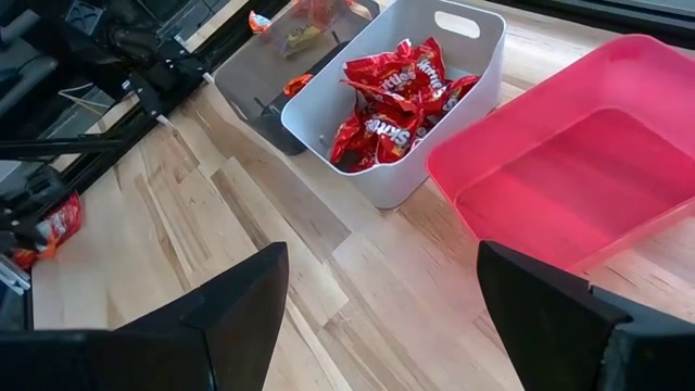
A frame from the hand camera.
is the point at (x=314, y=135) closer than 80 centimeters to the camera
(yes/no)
Yes.
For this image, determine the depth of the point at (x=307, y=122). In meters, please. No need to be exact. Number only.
0.38
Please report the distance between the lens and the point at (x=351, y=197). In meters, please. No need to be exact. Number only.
0.37
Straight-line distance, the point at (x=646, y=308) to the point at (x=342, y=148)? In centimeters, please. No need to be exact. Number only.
30
